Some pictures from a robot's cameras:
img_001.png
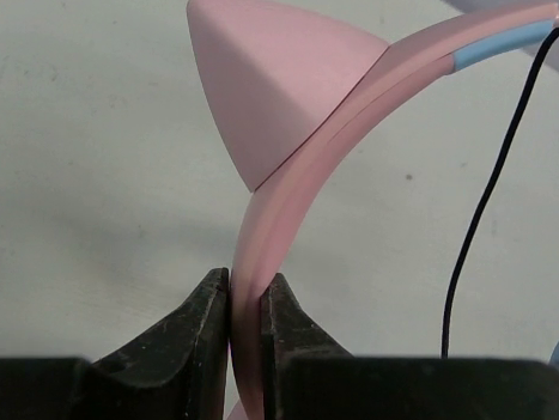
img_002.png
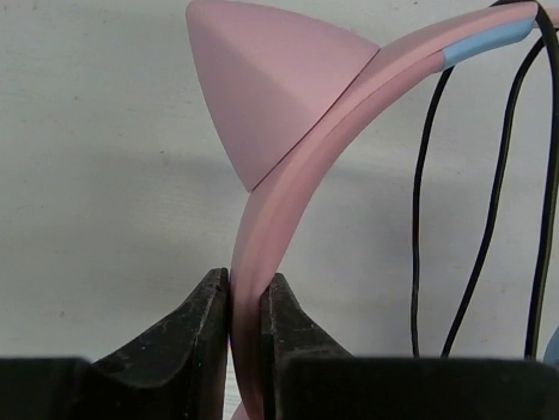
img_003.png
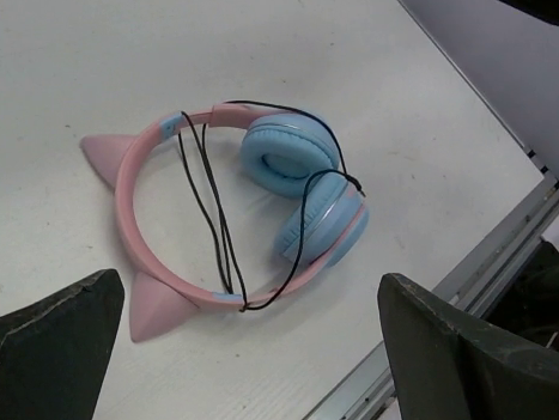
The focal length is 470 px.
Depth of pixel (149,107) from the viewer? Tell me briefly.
Estimated at 0.427 metres.
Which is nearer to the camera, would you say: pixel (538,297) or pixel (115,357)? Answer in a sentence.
Pixel (115,357) is nearer.
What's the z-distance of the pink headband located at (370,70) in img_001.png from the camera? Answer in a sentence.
It's roughly 0.110 metres from the lens.
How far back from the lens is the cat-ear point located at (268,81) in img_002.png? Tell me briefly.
0.109 metres, roughly.
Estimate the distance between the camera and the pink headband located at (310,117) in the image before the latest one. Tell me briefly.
Close to 0.107 metres.
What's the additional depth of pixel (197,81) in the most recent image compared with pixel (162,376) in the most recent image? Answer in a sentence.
It's 0.140 metres farther away.
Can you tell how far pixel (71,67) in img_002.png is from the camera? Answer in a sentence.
The camera is 0.299 metres from pixel (71,67) in img_002.png.
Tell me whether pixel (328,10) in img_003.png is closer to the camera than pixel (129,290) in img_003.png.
No
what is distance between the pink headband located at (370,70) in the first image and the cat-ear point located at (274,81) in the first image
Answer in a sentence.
It's about 0.023 metres.
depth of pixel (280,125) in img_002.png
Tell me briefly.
Around 0.109 metres.
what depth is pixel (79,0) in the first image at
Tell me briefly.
0.352 metres from the camera.
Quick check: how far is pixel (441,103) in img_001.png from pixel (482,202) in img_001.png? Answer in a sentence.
My estimate is 0.108 metres.
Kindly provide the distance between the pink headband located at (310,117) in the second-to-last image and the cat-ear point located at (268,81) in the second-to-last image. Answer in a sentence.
I'd say 0.013 metres.
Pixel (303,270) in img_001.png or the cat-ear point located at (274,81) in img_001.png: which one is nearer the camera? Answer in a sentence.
The cat-ear point located at (274,81) in img_001.png is closer.
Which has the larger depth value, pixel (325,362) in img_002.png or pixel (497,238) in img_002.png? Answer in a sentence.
Pixel (497,238) in img_002.png is the farther one.
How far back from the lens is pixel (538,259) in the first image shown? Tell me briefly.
Close to 0.494 metres.
